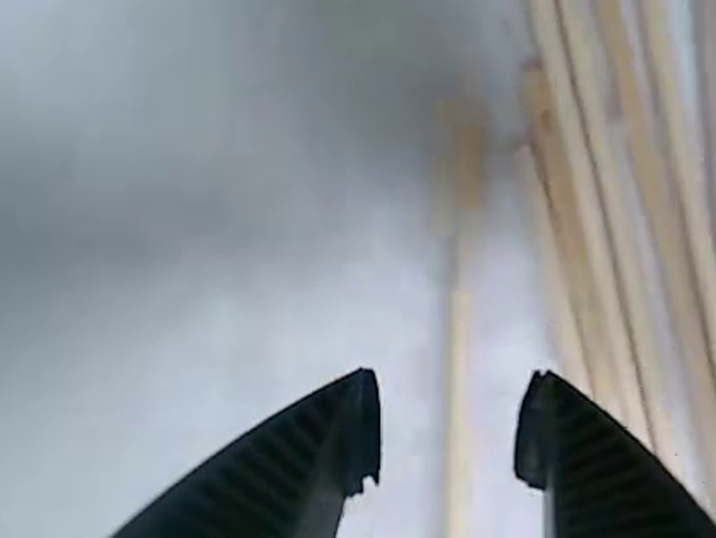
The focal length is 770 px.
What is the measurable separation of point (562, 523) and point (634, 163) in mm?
113

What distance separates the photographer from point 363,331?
17.4 cm

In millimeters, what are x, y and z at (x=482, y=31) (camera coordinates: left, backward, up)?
(-28, -173, 54)

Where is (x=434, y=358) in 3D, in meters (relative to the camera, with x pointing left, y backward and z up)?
(-0.018, -0.177, -0.021)

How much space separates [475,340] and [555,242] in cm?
3.0

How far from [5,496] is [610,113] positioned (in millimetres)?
156

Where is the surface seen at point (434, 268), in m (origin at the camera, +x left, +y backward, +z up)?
(-0.017, -0.175, 0.000)

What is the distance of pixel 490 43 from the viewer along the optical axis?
174 millimetres

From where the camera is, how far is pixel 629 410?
185 millimetres

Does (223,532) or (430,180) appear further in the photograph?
(430,180)

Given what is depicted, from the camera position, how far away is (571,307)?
181 mm

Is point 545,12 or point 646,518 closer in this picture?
point 646,518

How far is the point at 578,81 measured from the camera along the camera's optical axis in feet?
0.584

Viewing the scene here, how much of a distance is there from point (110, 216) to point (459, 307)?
0.078 m

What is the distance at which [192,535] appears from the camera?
0.093 metres

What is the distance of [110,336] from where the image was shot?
165 mm

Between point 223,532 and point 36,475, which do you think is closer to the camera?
point 223,532

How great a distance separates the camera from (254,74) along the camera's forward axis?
0.166 metres

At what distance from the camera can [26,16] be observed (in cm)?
15.8

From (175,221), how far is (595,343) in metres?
0.101

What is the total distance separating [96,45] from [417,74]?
0.067 meters
